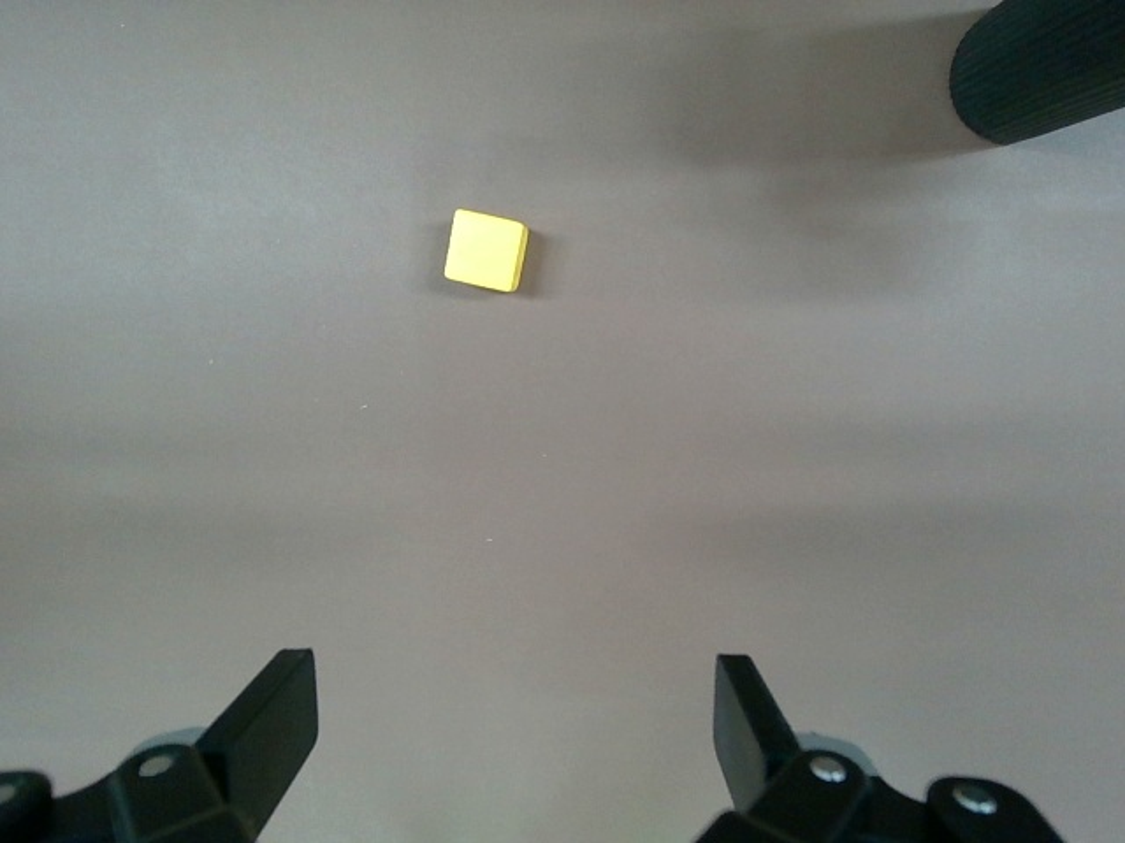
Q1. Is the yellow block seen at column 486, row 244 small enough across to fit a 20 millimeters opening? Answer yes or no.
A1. No.

